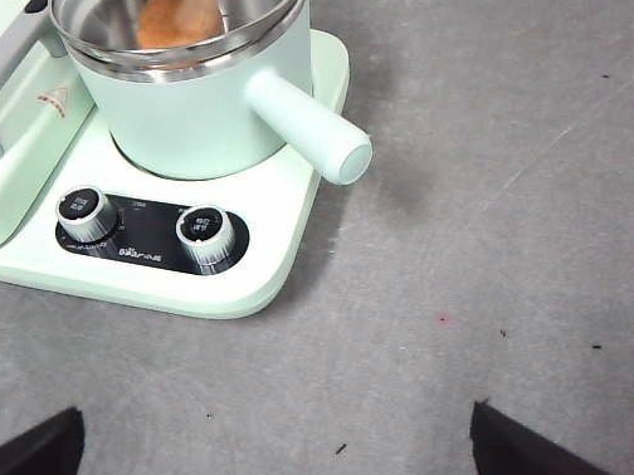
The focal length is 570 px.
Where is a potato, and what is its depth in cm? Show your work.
Pixel: (179, 16)
Endpoints: (137, 19), (222, 19)
Apparent size = 222 - 137 = 85 px
True size ≈ 5.3 cm
Distance = focal length × true size / apparent size = 570 × 5.3 / 85 = 35.5 cm
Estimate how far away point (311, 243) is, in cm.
41.4
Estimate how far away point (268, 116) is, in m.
0.327
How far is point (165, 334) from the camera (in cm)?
39.3
